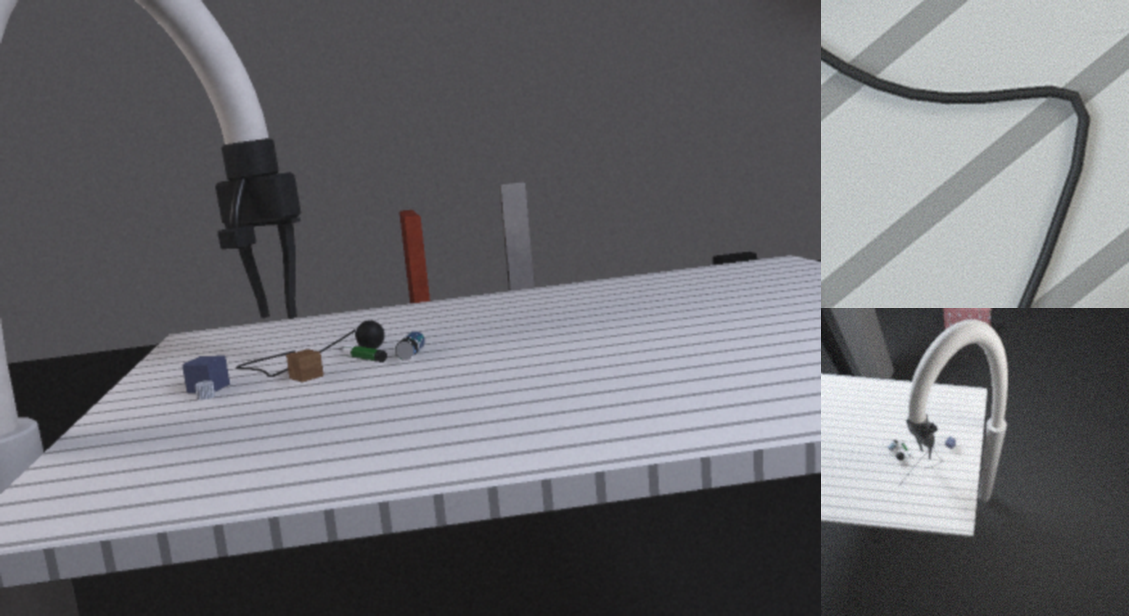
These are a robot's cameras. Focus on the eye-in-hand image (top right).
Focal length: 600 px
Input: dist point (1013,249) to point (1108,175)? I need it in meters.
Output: roughly 0.033m
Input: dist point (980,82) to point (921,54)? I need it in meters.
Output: roughly 0.017m
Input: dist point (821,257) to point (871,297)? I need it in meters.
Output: roughly 0.018m
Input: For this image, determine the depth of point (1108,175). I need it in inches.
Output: Estimated at 6.6in.
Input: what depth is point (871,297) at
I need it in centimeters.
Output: Maybe 16.5cm.
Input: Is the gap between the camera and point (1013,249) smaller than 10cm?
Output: No.
